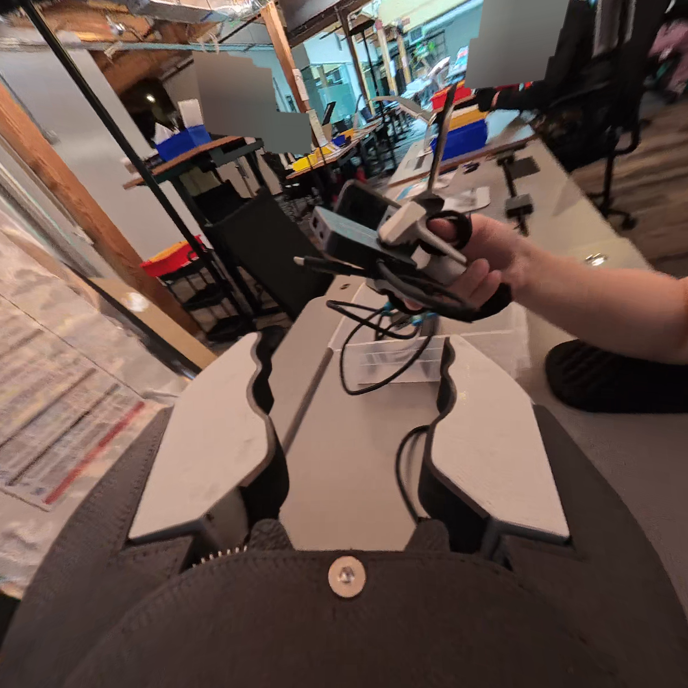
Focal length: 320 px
> Which is the more distant of the switch at [347, 236] and the laminated sheet at [41, 387]?
the laminated sheet
> Which is the more distant of the grey table at [347, 489] and the black chair at [265, 232]?
the black chair
> Which is the more distant of the spot at [291, 257] and the spot at [206, 402]?
the spot at [291, 257]
> Which is the more distant of the spot at [33, 371] and the spot at [650, 626]?
the spot at [33, 371]
